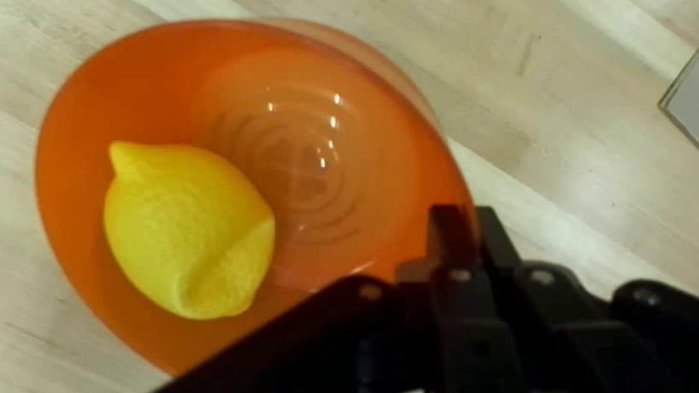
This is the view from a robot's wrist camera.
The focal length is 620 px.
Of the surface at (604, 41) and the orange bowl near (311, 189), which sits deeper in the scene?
The surface at (604, 41), I'd say.

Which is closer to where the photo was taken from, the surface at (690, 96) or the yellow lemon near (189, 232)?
The nearer one is the yellow lemon near (189, 232).

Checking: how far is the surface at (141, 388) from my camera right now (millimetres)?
About 322 millimetres from the camera.

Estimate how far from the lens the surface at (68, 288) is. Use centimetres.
It's about 31.0 centimetres away.

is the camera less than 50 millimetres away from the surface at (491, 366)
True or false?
false

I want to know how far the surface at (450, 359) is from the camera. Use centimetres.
Roughly 9.4 centimetres.

